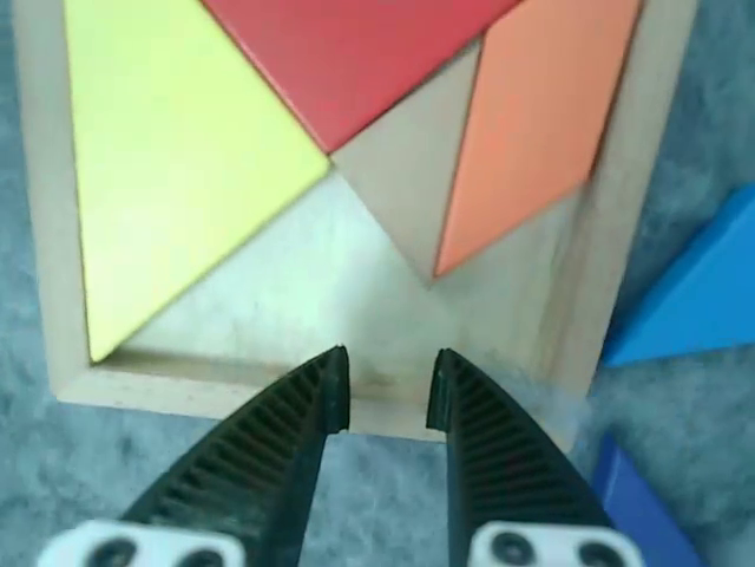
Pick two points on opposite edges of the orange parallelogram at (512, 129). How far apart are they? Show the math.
Real size ≈ 2.8 cm
Edge pixels: (467, 115), (594, 154)
Size in pixels = √((594 - 467)² + (154 - 115)²) = 133 px
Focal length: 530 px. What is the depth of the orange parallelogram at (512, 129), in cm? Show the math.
Distance = focal length × real size / size in pixels = 530 × 2.8 / 133 = 11.2 cm
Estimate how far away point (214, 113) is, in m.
0.118
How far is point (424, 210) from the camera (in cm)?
11.8
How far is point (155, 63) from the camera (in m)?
0.115
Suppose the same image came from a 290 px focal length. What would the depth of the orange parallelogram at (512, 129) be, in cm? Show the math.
Distance = focal length × real size / size in pixels = 290 × 2.8 / 133 = 6.1 cm
